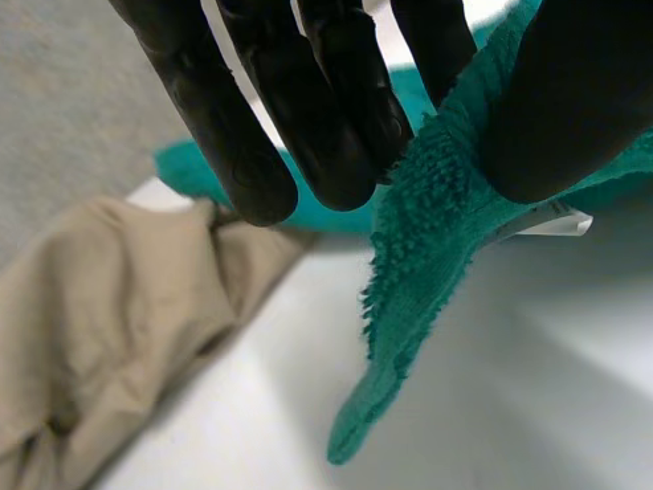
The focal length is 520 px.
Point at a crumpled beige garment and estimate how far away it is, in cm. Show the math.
Location: (94, 343)
Endpoints: (18, 258), (159, 395)
Apparent span = √((159 - 18)² + (395 - 258)²) = 197 px
True span ≈ 8.8 cm
Distance = focal length × true span / apparent span = 520 × 8.8 / 197 = 23.2 cm
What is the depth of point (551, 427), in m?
0.149
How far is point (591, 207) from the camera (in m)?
0.206
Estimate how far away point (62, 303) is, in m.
0.238
